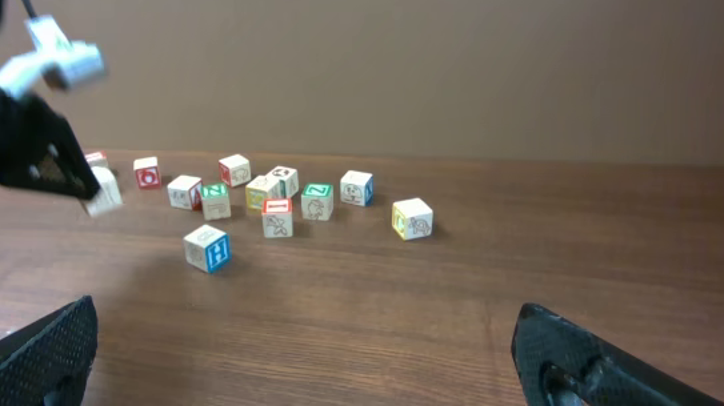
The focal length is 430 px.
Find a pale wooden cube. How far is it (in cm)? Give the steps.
Position in the image: (278, 224)
Edges: (278, 200), (278, 237)
Size in pixels = 237 − 200 = 37 px
Actual size ≈ 3.9 cm
Distance from the camera = focal length × actual size ÷ size in pixels = 430 × 3.9 ÷ 37 = 45.3 cm
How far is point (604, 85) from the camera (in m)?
0.537
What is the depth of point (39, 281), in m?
0.404
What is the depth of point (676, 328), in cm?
32.4
